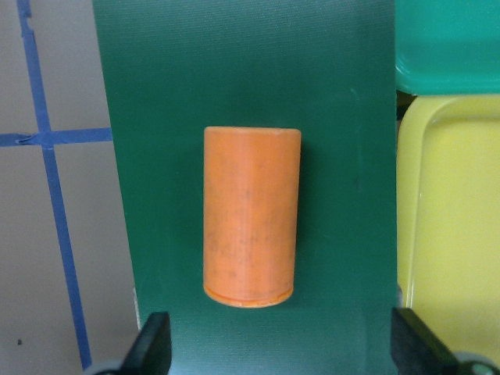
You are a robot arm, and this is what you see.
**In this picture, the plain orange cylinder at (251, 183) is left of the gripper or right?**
left

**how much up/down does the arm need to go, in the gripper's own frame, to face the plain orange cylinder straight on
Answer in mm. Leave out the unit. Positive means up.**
+59

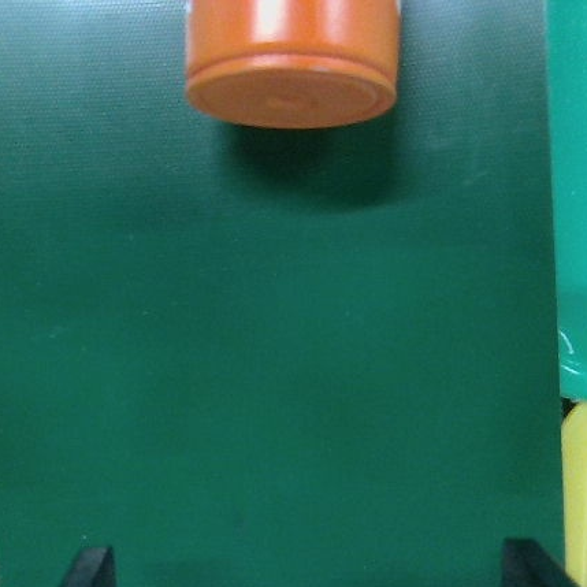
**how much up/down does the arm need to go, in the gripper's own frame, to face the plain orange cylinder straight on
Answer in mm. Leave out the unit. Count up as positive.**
+112

